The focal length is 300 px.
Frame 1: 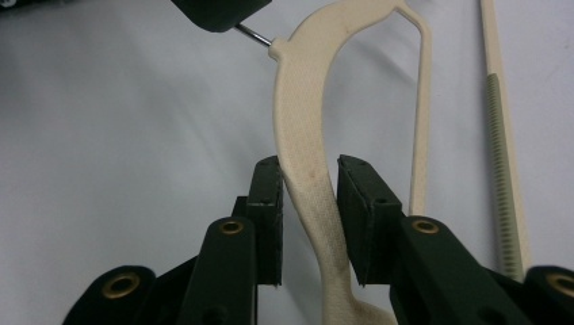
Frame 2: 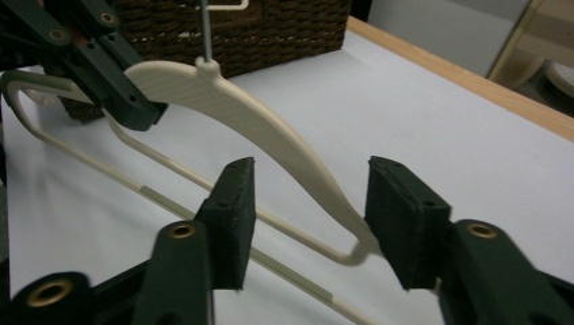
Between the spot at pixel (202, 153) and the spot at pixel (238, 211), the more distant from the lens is the spot at pixel (202, 153).
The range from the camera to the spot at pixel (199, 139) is thirty centimetres.
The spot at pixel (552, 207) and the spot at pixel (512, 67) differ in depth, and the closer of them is the spot at pixel (552, 207).
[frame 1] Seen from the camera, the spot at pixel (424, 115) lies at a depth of sixteen centimetres.
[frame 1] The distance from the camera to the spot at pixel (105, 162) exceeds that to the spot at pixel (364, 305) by five centimetres.
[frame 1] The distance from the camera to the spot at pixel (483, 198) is fourteen centimetres.
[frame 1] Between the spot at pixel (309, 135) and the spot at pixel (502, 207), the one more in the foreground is the spot at pixel (309, 135).
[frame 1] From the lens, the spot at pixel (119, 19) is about eighteen centimetres away.
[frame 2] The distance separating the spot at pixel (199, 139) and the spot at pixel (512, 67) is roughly one hundred fifty-four centimetres.
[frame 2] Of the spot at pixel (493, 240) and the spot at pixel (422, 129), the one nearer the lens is the spot at pixel (493, 240).
